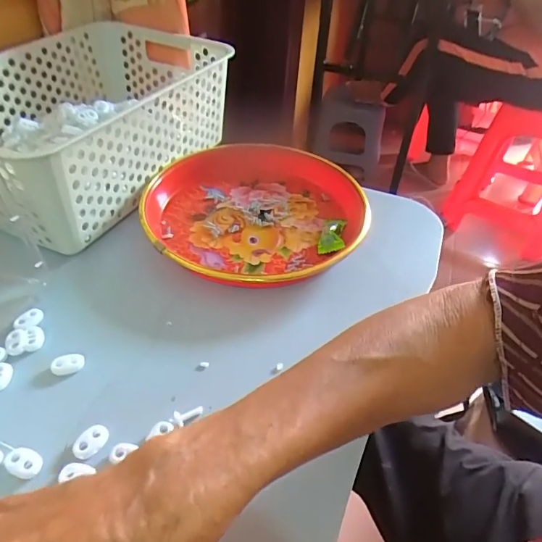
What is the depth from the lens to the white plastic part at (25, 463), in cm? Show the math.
Opposite edges: (3, 463), (43, 463)
Actual size parallel to the image plane ≈ 2.4 cm
Size in pixels = 43 − 3 = 40 px
Focal length ≈ 440 px
Depth = focal length × actual size / size in pixels = 440 × 2.4 / 40 = 26.4 cm
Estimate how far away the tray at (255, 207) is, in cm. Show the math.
Opposite edges: (139, 214), (371, 214)
Actual size parallel to the image plane ≈ 22.8 cm
Size in pixels = 371 − 139 = 232 px
Depth = focal length × actual size / size in pixels = 440 × 22.8 / 232 = 43.2 cm
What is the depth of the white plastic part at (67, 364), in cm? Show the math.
Opposite edges: (50, 368), (85, 360)
Actual size parallel to the image plane ≈ 2.6 cm
Size in pixels = √((85 − 50)² + (368 − 360)²) = 36 px
Depth = focal length × actual size / size in pixels = 440 × 2.6 / 36 = 31.8 cm
